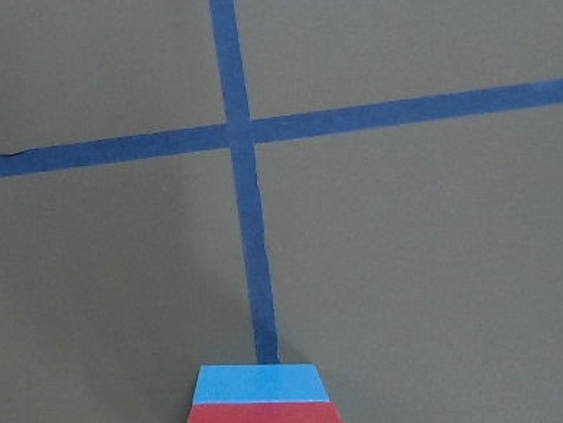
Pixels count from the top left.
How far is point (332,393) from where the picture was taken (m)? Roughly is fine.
0.28 meters
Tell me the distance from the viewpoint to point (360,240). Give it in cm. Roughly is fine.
28 centimeters
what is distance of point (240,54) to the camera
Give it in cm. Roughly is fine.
28 centimeters
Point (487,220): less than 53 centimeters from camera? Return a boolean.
True
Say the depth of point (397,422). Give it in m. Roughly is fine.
0.29 meters
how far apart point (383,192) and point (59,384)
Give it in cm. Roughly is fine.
16 centimeters
